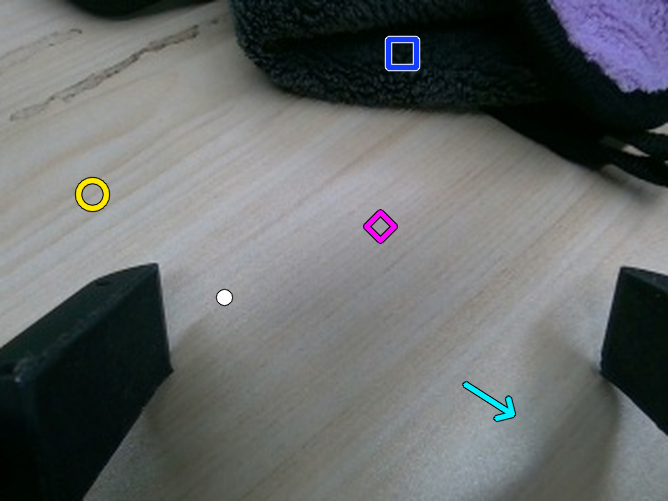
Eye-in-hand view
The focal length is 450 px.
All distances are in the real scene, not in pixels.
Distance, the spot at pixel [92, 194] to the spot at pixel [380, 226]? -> ~7.5 cm
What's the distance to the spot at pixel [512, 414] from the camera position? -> ~9.4 cm
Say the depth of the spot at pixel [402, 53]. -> ~11.9 cm
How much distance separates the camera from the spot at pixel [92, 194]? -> ~11.9 cm
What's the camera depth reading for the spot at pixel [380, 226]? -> ~11.4 cm
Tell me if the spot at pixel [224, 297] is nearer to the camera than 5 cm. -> No
